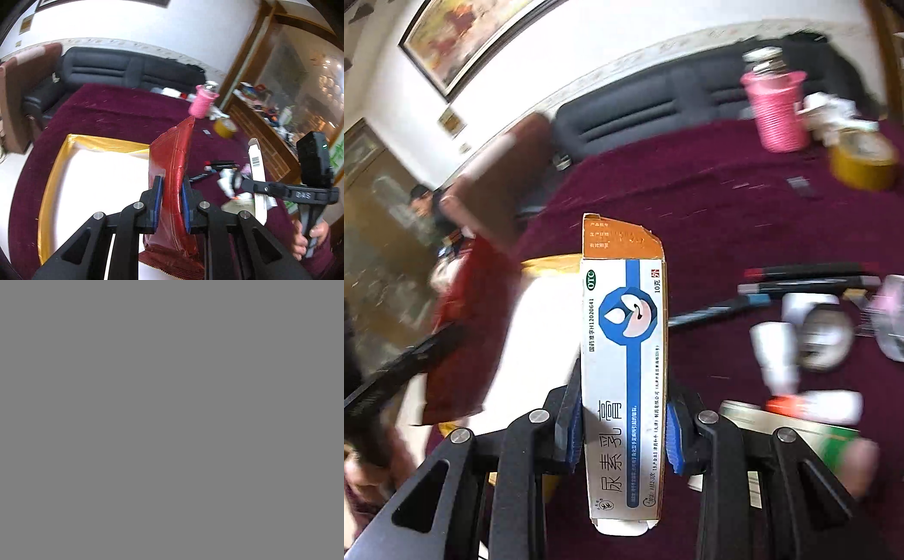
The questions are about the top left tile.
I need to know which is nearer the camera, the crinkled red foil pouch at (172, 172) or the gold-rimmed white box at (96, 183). The crinkled red foil pouch is closer.
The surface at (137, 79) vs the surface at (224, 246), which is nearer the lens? Going with the surface at (224, 246).
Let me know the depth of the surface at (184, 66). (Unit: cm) The surface at (184, 66) sits about 143 cm away.
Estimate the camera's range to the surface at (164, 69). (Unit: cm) About 132 cm.
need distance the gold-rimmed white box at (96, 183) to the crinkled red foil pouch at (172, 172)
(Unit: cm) roughly 20 cm
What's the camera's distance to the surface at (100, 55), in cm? Depth: 101 cm.
